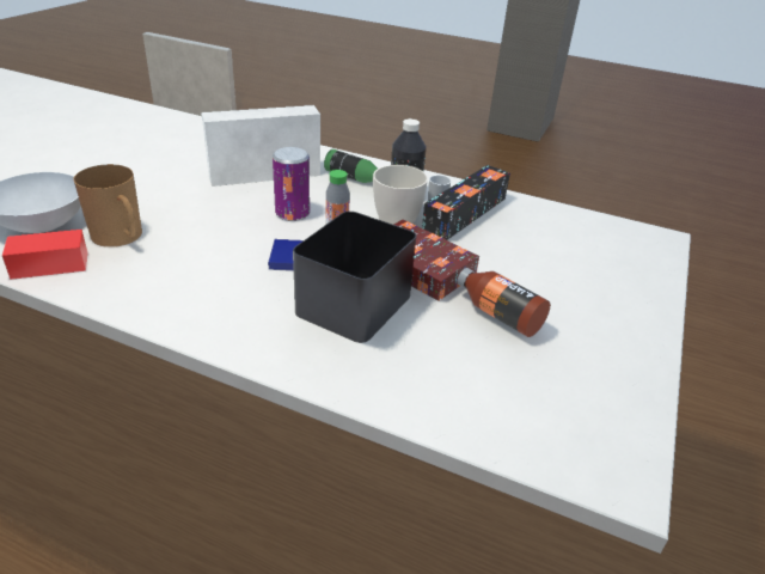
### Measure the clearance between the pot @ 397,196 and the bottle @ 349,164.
6.8 cm

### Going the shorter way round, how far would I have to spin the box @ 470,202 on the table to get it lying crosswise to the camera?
52°

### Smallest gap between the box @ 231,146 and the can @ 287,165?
11.2 cm

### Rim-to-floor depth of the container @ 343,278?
11.0 cm

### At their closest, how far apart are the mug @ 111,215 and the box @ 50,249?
2.4 cm

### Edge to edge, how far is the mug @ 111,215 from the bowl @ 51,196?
1.6 cm

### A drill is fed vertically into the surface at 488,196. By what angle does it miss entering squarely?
89°

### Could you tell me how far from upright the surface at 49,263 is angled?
0°

